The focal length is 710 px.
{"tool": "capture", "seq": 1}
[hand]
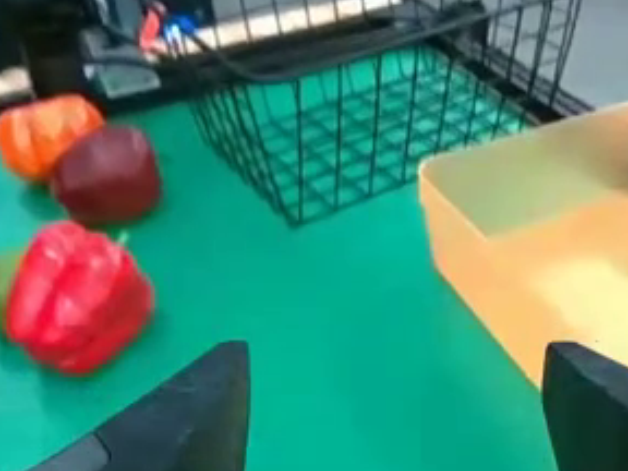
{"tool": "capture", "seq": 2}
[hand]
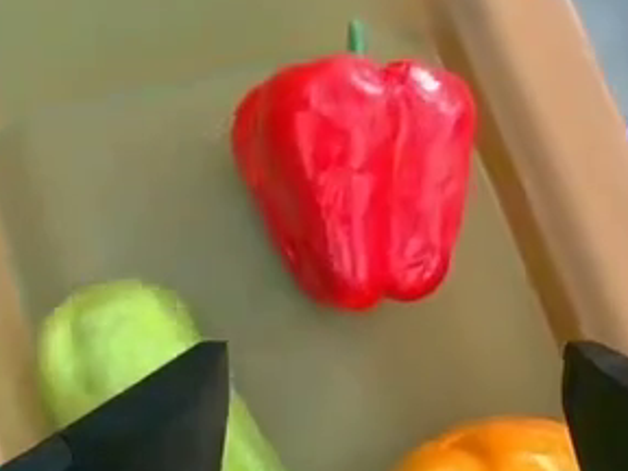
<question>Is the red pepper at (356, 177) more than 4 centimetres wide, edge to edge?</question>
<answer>yes</answer>
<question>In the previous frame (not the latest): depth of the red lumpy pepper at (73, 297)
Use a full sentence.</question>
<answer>The distance between the camera and the red lumpy pepper at (73, 297) comes out to 37.5 centimetres.</answer>
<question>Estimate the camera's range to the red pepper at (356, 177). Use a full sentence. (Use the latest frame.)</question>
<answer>The red pepper at (356, 177) lies at roughly 19.1 centimetres from the camera.</answer>
